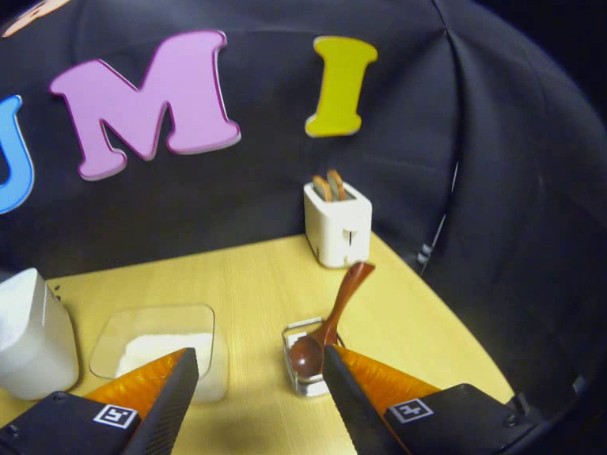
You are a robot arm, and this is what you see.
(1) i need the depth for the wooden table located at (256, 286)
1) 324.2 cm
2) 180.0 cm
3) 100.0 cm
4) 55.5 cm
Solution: 4) 55.5 cm
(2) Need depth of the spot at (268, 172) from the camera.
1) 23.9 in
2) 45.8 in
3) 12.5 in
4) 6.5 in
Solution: 1) 23.9 in
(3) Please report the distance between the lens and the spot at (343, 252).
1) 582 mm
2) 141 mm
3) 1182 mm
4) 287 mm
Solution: 1) 582 mm
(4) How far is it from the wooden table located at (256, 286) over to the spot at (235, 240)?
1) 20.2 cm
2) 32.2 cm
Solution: 1) 20.2 cm
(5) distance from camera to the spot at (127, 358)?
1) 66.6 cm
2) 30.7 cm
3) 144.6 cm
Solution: 2) 30.7 cm
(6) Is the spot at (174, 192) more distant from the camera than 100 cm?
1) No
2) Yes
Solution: 1) No
